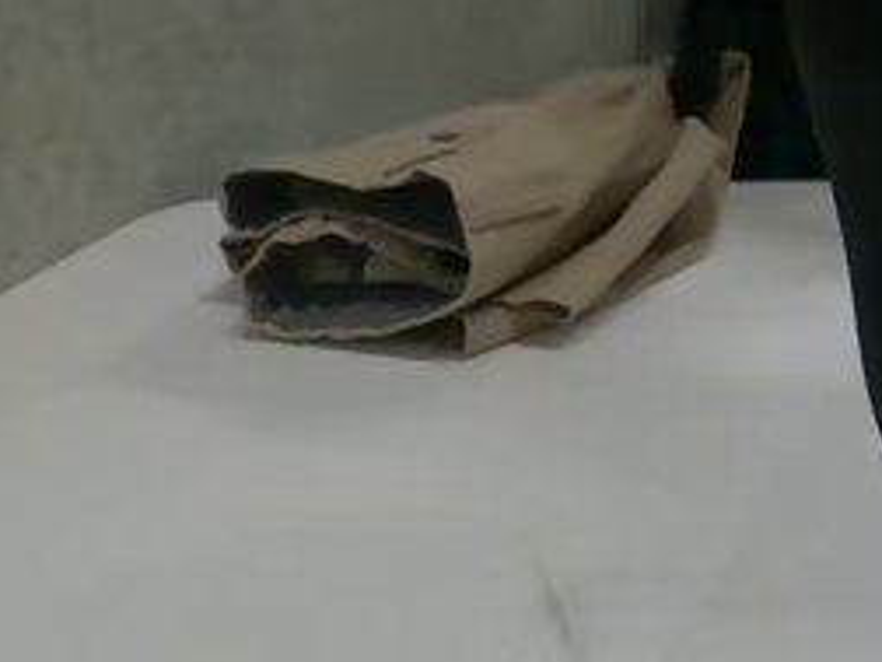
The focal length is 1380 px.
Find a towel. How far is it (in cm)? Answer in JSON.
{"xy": [477, 229], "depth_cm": 59.3}
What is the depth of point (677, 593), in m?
0.419
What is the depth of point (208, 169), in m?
1.066
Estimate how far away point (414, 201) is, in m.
0.625
